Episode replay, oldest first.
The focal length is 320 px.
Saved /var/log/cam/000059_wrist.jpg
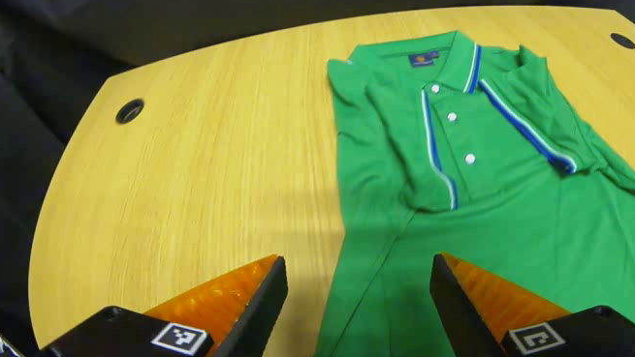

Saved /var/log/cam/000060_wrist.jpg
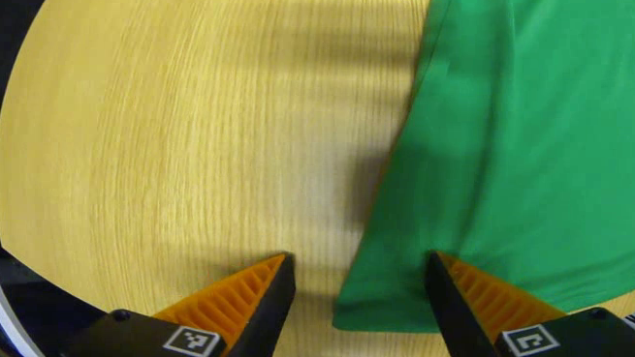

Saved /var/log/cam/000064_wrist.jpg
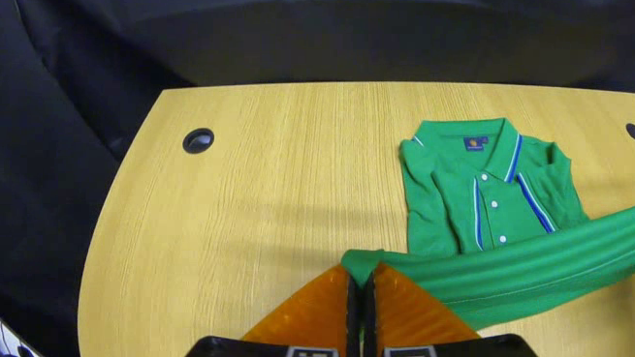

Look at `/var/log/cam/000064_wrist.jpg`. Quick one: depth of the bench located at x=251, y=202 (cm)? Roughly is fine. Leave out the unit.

41

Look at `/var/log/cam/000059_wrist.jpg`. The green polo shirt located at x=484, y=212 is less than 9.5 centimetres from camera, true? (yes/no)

no

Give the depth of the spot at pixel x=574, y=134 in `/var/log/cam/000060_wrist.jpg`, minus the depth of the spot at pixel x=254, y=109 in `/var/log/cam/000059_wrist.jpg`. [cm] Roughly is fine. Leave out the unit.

-22

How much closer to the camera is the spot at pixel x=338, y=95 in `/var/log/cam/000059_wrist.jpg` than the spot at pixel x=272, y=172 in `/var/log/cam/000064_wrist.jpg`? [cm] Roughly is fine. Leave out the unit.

12

